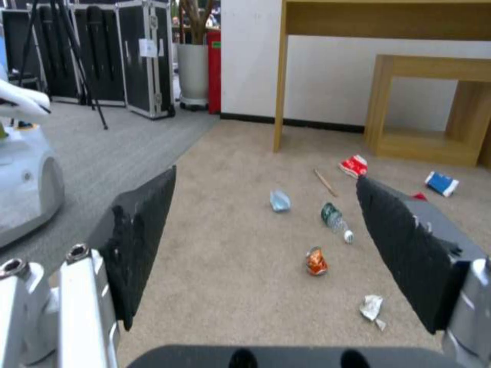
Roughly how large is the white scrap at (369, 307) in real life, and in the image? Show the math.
Physical span ~ 6.8 cm
Edges: (365, 316), (376, 295)
Span in pixels = sqrt((376 - 365)**2 + (316 - 295)**2) = 24 px
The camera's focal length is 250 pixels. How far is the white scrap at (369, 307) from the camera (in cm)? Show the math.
Depth = focal length * physical span / span in pixels = 250 * 6.8 / 24 = 70.8 cm
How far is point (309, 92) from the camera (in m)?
2.108
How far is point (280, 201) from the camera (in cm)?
107.5
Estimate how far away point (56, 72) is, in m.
2.570
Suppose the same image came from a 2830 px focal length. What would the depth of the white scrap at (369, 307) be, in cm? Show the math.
Depth = focal length * physical span / span in pixels = 2830 * 6.8 / 24 = 801.8 cm
